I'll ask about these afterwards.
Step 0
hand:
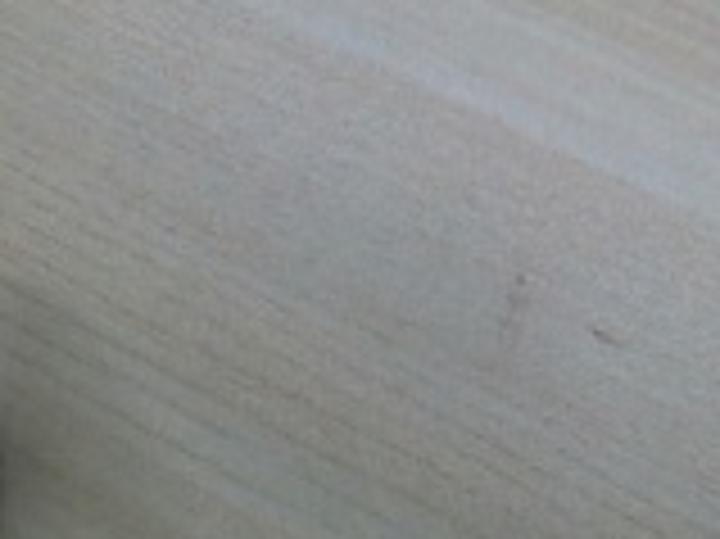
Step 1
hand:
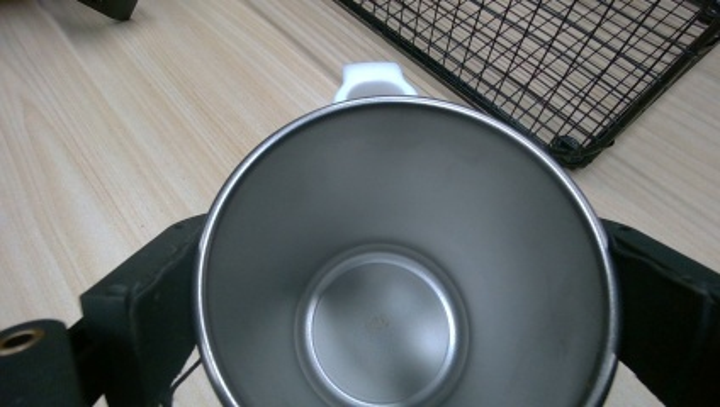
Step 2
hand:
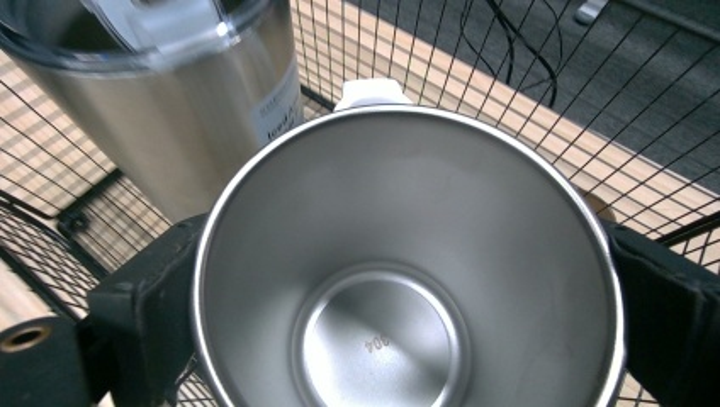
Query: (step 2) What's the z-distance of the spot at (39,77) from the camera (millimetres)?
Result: I'd say 102 mm.
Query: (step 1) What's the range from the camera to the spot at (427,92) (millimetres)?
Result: Close to 232 mm.
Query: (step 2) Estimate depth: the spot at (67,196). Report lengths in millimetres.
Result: I'd estimate 268 mm.
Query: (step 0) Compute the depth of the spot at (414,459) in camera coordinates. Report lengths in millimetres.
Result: 100 mm.
